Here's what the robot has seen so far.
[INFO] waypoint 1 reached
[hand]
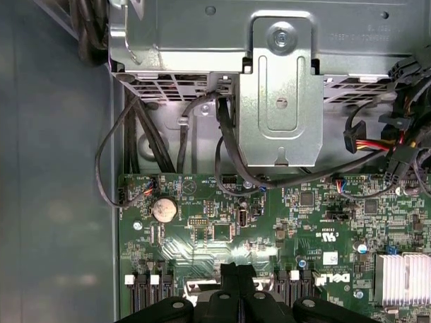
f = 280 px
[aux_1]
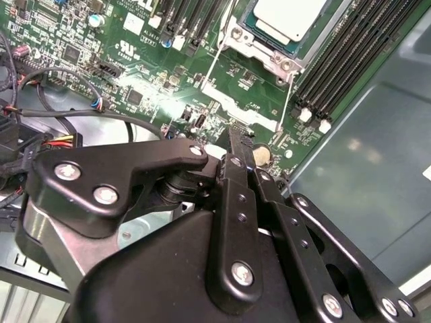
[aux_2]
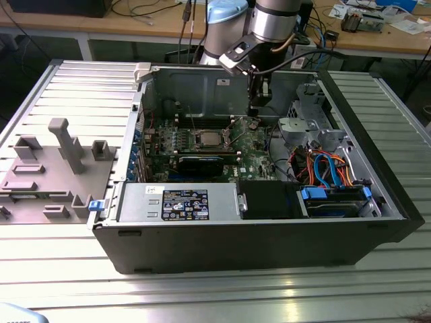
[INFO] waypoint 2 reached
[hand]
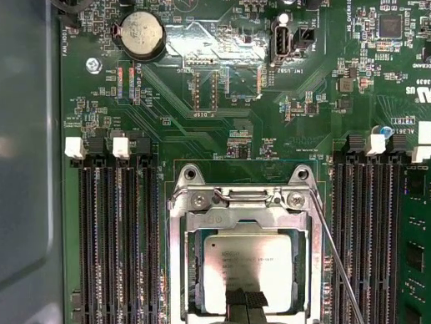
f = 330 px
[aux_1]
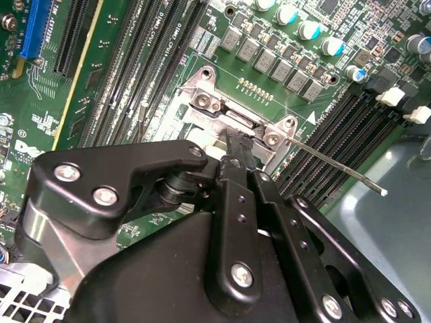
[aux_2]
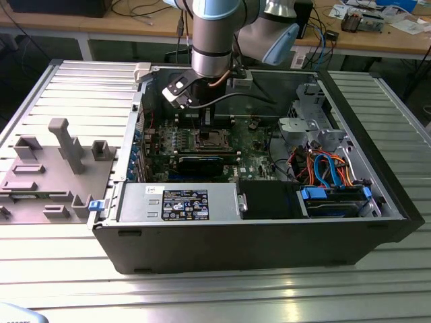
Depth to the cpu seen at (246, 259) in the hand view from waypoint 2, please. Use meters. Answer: 0.155m.
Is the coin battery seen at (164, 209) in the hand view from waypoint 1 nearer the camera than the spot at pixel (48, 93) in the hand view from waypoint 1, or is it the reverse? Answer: The spot at pixel (48, 93) in the hand view from waypoint 1.
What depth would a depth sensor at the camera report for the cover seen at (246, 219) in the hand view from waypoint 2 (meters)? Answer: 0.157m.
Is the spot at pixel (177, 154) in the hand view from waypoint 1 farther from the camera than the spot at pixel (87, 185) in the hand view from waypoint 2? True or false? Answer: True.
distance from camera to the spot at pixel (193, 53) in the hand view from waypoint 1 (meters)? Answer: 0.159m.
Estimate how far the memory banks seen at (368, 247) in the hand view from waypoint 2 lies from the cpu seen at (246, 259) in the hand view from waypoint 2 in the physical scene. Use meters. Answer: 0.062m.
